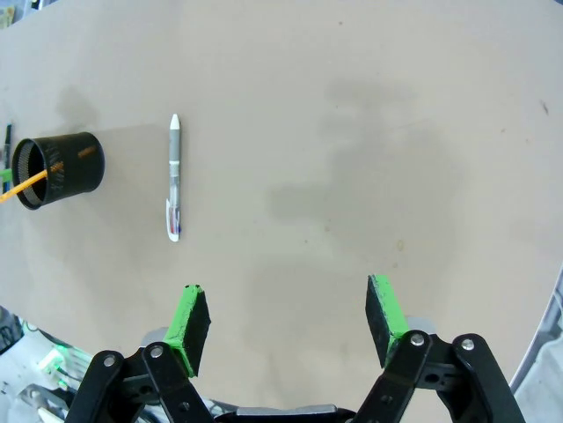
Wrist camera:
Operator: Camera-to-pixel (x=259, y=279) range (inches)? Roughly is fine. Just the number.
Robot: 14
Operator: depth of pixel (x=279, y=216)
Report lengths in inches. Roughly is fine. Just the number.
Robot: 13
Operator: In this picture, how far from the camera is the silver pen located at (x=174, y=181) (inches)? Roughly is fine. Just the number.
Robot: 13
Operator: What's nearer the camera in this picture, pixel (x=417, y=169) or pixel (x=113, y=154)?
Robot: pixel (x=417, y=169)
